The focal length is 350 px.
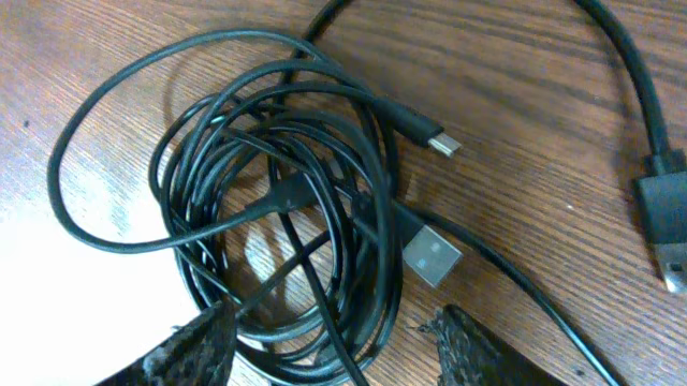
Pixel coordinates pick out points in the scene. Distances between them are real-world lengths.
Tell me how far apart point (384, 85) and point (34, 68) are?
24.2 centimetres

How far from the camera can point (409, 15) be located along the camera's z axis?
12.4 centimetres

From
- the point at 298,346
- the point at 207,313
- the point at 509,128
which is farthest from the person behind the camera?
the point at 298,346

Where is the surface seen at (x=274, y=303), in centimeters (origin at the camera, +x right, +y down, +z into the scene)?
(-2.6, 4.5, 13.8)

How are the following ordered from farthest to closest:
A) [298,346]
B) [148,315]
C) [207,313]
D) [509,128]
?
1. [148,315]
2. [298,346]
3. [509,128]
4. [207,313]

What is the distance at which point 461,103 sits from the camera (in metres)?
0.114

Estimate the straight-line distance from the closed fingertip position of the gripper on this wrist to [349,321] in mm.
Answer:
16

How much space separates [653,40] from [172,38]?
0.626ft

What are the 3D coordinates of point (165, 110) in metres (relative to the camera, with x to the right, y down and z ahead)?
(-0.087, -0.040, 0.172)

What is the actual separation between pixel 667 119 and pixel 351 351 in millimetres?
108

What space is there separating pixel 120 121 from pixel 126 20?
57 millimetres

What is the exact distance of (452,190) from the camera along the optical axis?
0.372 ft

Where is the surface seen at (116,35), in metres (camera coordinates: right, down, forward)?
(-0.125, -0.087, 0.193)

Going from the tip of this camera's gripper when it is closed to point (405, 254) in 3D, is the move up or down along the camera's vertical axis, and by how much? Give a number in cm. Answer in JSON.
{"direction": "up", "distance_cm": 1.7}

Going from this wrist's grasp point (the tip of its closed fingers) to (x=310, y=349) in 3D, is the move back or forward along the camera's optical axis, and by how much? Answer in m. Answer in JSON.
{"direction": "forward", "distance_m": 0.026}

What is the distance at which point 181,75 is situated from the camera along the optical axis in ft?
0.554

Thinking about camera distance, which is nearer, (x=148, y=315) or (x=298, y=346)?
(x=298, y=346)

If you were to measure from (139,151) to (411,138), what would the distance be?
0.470ft

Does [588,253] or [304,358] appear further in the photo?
[304,358]

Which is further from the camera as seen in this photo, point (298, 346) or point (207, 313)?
point (298, 346)

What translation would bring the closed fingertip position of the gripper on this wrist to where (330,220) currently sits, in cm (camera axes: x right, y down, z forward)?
(-0.3, -2.6, 1.8)

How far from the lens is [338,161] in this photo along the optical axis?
121 mm

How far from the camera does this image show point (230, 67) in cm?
15.7

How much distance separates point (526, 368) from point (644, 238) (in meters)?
0.061

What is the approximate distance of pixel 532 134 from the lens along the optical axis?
4.13 inches

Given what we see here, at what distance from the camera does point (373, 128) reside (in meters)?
0.123

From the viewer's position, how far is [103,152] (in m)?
0.190
